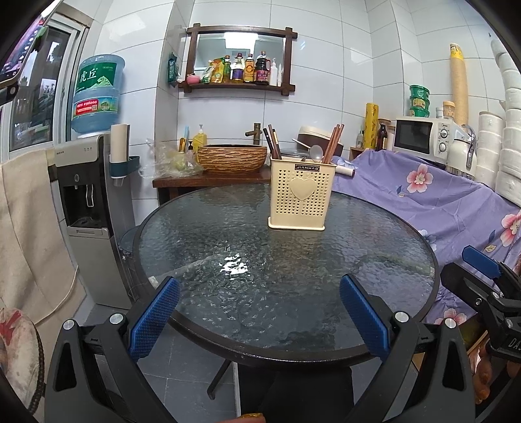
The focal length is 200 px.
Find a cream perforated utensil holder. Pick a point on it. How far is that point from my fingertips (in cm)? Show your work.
Where the fingertips would meet: pixel (259, 270), depth ≈ 13.1 cm
Cream perforated utensil holder: pixel (301, 185), depth ≈ 41.4 cm
Forward = object depth - fingertip depth = 41.4 - 13.1 = 28.3 cm
Right of the fingertips ≈ 8.7 cm
Down from the fingertips ≈ -10.4 cm
Straight-line distance = √(forward² + right² + down²) = √(28.3² + 8.7² + (-10.4)²) = 31.4 cm
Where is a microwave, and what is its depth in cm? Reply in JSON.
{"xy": [415, 140], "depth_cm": 82.1}
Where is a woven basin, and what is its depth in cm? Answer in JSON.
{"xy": [218, 159], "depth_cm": 92.1}
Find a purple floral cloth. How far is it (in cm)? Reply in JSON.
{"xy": [424, 204], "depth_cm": 66.9}
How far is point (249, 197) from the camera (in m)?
0.66
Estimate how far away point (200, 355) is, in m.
0.75
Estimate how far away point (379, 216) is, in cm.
57.8
